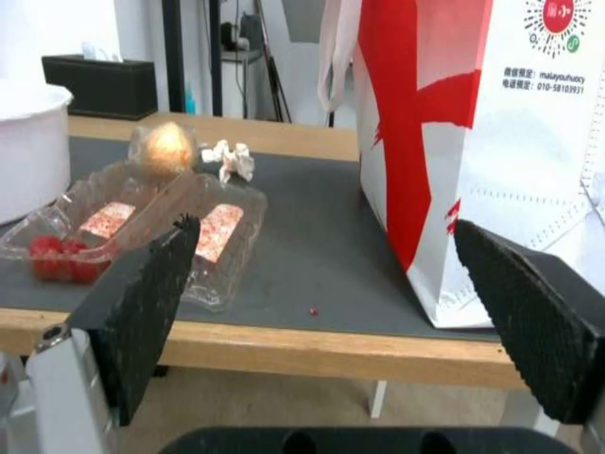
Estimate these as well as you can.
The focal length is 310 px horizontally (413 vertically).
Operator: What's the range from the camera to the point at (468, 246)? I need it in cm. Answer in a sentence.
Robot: Along the camera's viewing axis, the point at (468, 246) is 11.4cm out.
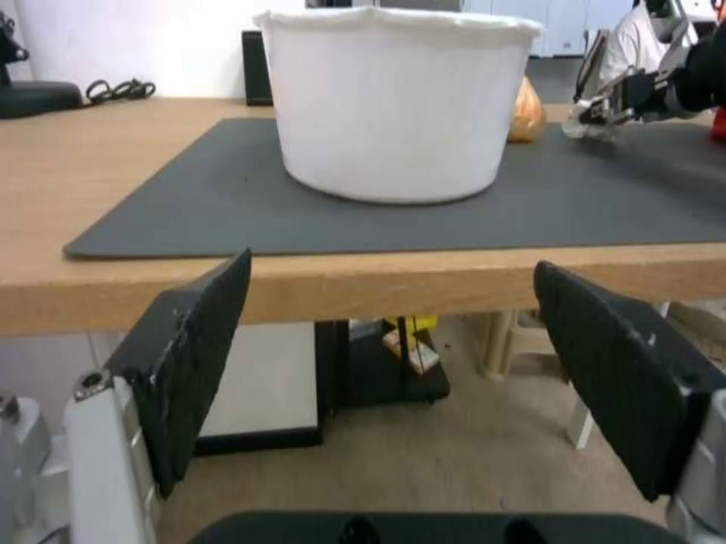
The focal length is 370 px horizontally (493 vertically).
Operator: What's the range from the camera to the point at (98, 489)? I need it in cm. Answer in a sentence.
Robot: Along the camera's viewing axis, the point at (98, 489) is 6.0cm out.
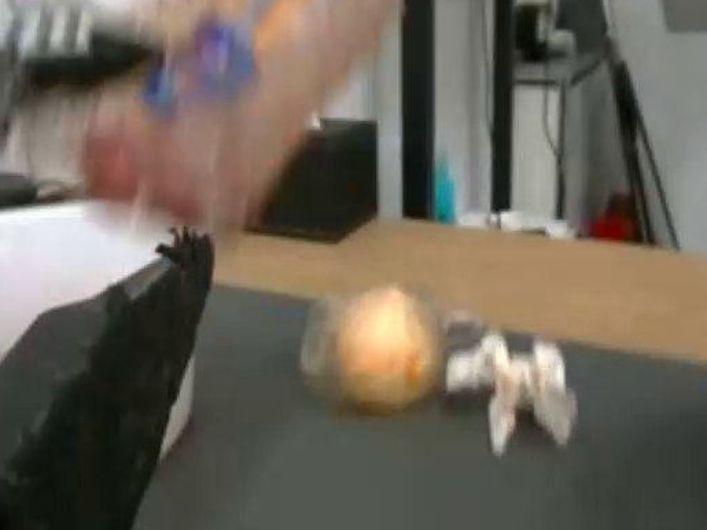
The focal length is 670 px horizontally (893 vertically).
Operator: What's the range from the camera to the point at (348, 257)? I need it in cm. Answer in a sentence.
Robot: Along the camera's viewing axis, the point at (348, 257) is 74.8cm out.
